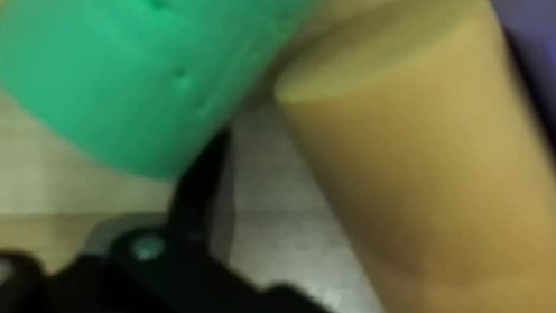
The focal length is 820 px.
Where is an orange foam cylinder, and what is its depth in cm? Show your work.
Location: (402, 101)
Endpoints: (351, 243), (552, 156)
Apparent size = √((552 − 351)² + (243 − 156)²) = 219 px
Real size ≈ 3.3 cm
Distance from the camera = focal length × real size / apparent size = 820 × 3.3 / 219 = 12.4 cm
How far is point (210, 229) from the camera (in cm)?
12.2
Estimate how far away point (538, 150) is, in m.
0.122
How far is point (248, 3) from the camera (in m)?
0.114
